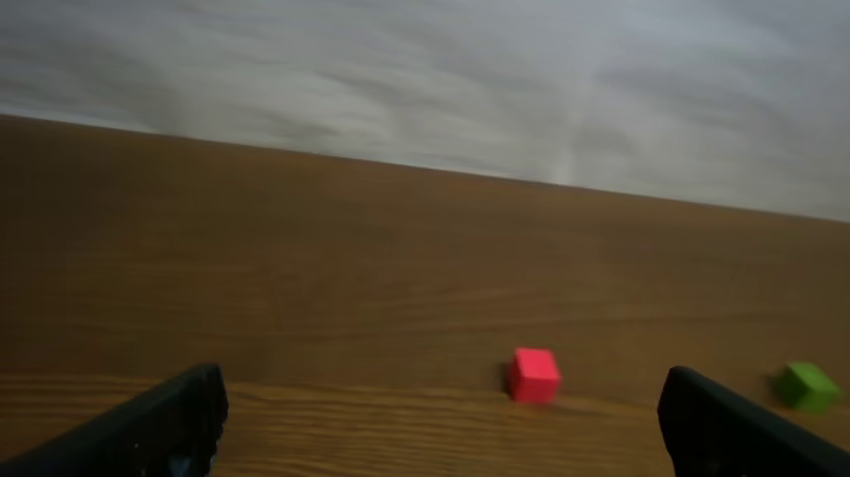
Aligning the TCP with the green cube seen at x=807, y=391 requires a shift to the right.
The gripper's remaining advance to be level with the red cube seen at x=535, y=378 is 15.8 centimetres.
Lining my fingers up with the red cube seen at x=535, y=378 takes a sideways move of 6.1 centimetres right.
